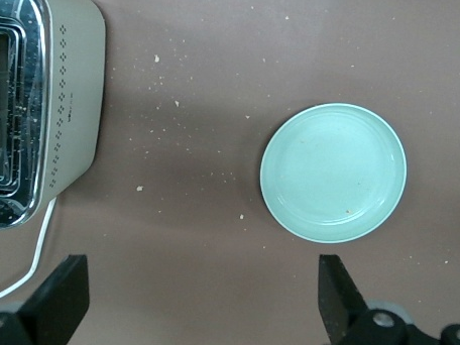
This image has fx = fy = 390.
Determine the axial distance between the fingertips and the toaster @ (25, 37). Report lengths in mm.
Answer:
I'd say 189 mm.
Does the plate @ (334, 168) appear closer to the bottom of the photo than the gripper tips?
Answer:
No.
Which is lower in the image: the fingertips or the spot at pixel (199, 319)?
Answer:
In the image, the spot at pixel (199, 319) appears lower than the fingertips.
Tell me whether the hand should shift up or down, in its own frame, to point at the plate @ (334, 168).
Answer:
You'd move down.
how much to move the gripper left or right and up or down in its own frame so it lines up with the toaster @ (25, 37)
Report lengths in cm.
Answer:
Move 16.9 cm left and 11.4 cm up.
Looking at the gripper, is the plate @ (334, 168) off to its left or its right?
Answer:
My answer: right.
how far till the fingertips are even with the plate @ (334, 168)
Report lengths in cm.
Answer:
38.0 cm more.
